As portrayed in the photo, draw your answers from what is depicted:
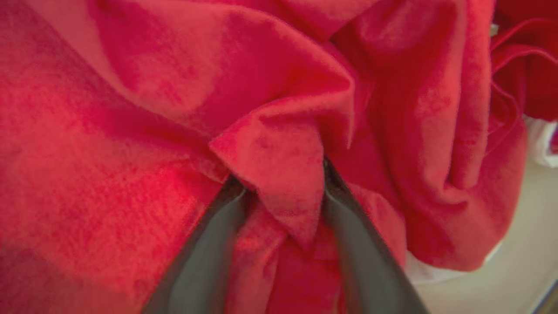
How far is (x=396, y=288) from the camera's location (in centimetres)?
5.4
